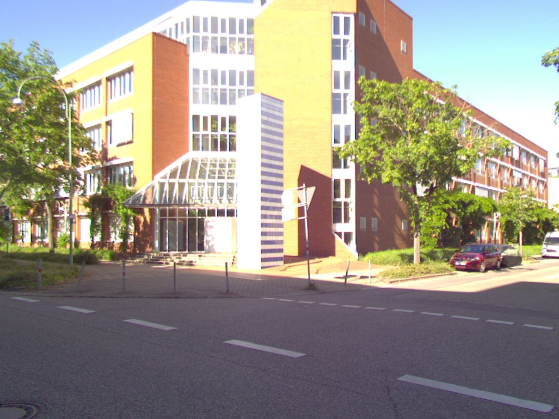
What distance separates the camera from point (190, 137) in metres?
34.2

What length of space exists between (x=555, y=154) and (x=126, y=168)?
93.1 feet

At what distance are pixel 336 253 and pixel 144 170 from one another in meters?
14.4

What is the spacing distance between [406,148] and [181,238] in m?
19.6

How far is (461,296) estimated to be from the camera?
13.1m

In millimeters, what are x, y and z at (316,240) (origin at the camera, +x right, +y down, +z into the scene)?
(2301, 1859, 28070)

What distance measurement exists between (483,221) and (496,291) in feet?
100

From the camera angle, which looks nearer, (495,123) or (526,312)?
(526,312)

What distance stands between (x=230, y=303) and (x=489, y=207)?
36.6 meters

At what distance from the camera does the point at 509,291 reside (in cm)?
1432

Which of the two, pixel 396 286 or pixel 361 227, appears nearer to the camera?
pixel 396 286

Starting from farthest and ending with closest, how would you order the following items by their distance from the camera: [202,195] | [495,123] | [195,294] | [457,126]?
[202,195] → [495,123] → [457,126] → [195,294]

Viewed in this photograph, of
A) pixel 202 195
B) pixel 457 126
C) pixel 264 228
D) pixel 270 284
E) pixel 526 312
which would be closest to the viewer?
pixel 526 312

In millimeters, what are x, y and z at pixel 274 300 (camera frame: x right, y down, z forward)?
(-132, 2497, 13068)

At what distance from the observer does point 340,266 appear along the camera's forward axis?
23.3 m

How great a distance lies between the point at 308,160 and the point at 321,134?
1.81 m

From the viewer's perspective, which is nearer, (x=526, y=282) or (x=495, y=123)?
(x=526, y=282)

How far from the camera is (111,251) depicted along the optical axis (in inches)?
1398

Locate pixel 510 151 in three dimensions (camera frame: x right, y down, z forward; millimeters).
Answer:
(10101, -2470, 19499)

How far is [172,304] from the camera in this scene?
11.8 m

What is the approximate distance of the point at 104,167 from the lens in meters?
36.0

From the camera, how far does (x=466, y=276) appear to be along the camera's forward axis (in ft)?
73.4

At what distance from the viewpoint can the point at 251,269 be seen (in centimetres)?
2276
